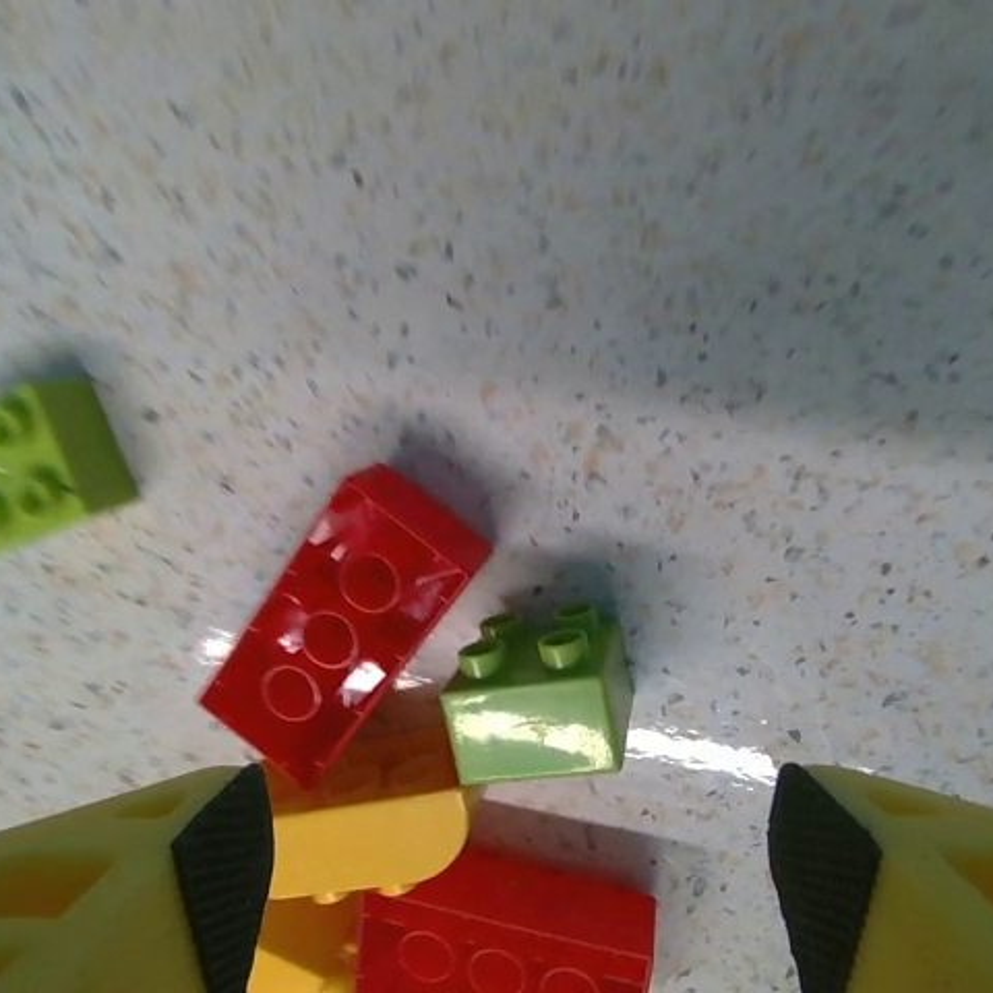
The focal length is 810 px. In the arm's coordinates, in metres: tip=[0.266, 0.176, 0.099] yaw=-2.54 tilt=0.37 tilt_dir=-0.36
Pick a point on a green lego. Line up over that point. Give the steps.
Green lego: pixel (538, 696)
Where the gripper would land: (587, 638)
Offset right in the image ≈ -0.008 m
Offset up in the image ≈ -0.009 m
Image right, in the arm's axes = (cos(yaw), sin(yaw)) = (cos(-2.54), sin(-2.54)) = (-0.824, -0.566)
Image up, in the arm's axes = (-sin(yaw), cos(yaw)) = (0.566, -0.824)
Move = offset right × image right + offset up × image up = -0.008 × (-0.824, -0.566) + (-0.009) × (0.566, -0.824) = (0.001, 0.012) m
New position = tip + move = (0.266, 0.176) + (0.001, 0.012) = (0.267, 0.188) m
Distance to move = √(0.001² + 0.012²) = 0.012 m
Lined up before the move (within 0.02 m)? 0.012 < 0.02, so yes
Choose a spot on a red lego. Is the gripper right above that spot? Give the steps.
Red lego: pixel (346, 621)
Where the gripper would land: (587, 638)
Offset right in the image ≈ -0.050 m
Offset up in the image ≈ 0.000 m
Image right, in the arm's axes = (cos(yaw), sin(yaw)) = (cos(-2.54), sin(-2.54)) = (-0.824, -0.566)
Image up, in the arm's axes = (-sin(yaw), cos(yaw)) = (0.566, -0.824)
Move = offset right × image right + offset up × image up = -0.050 × (-0.824, -0.566) + 0.000 × (0.566, -0.824) = (0.041, 0.028) m
New position = tip + move = (0.266, 0.176) + (0.041, 0.028) = (0.307, 0.204) m
Distance to move = √(0.041² + 0.028²) = 0.050 m
Lined up (within 0.02 m)? 0.050 ≥ 0.02, so no
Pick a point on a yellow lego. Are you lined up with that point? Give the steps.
Yellow lego: pixel (360, 838)
Where the gripper would land: (587, 638)
Offset right in the image ≈ -0.045 m
Offset up in the image ≈ -0.043 m
Image right, in the arm's axes = (cos(yaw), sin(yaw)) = (cos(-2.54), sin(-2.54)) = (-0.824, -0.566)
Image up, in the arm's axes = (-sin(yaw), cos(yaw)) = (0.566, -0.824)
Move = offset right × image right + offset up × image up = -0.045 × (-0.824, -0.566) + (-0.043) × (0.566, -0.824) = (0.013, 0.061) m
New position = tip + move = (0.266, 0.176) + (0.013, 0.061) = (0.279, 0.237) m
Distance to move = √(0.013² + 0.061²) = 0.062 m
Lined up (within 0.02 m)? 0.062 ≥ 0.02, so no
